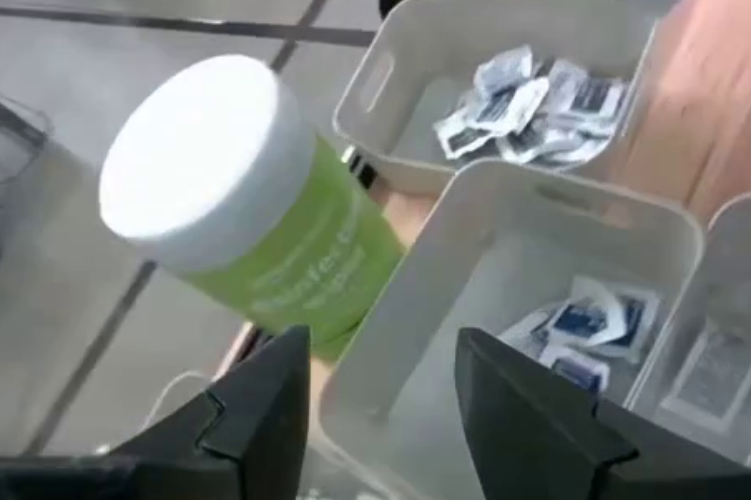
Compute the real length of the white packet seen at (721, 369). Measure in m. Best guess, 0.051m.
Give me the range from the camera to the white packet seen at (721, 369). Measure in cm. Roughly 28.4cm from the viewpoint.
